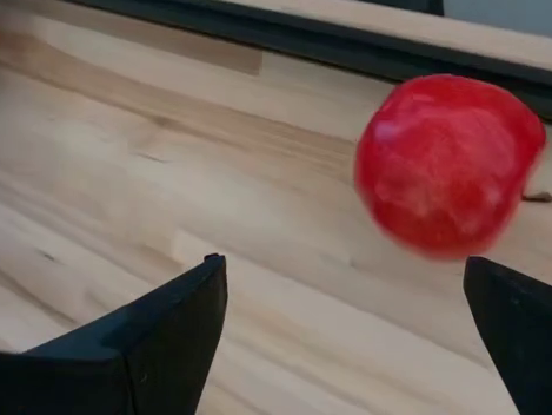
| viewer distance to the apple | 13.8 cm |
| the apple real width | 6.8 cm |
